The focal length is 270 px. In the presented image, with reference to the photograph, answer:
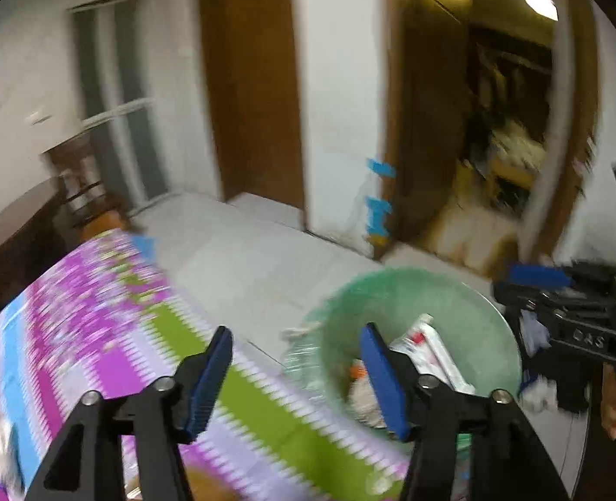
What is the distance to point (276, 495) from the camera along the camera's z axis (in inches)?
5.16

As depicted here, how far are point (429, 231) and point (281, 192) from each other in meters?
1.139

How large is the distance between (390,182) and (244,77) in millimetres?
1313

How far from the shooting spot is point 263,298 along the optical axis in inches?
51.04

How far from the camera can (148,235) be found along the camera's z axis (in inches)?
71.88

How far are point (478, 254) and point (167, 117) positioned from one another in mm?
2755

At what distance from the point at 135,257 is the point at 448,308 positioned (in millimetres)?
493

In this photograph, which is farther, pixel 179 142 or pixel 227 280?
pixel 179 142

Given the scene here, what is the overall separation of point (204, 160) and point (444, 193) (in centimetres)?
197.7

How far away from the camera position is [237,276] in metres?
1.427

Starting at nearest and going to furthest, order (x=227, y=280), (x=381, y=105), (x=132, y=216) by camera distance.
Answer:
1. (x=381, y=105)
2. (x=227, y=280)
3. (x=132, y=216)

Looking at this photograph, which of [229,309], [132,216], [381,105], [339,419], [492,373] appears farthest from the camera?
[132,216]

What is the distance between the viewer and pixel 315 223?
5.466ft

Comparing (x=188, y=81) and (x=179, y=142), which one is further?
(x=179, y=142)

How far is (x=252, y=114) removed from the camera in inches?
69.30

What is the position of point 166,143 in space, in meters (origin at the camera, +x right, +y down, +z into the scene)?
(-1.297, -1.017, 2.079)

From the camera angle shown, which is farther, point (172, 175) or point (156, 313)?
point (172, 175)

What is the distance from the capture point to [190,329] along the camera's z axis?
26.0 cm

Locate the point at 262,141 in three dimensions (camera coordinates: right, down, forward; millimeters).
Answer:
(-336, -821, 1865)

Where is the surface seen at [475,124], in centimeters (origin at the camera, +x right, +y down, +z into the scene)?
(210.6, -161.0, 257.8)

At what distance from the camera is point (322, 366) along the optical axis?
0.233 m

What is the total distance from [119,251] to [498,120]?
374.0cm

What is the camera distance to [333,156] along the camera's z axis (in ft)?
4.331
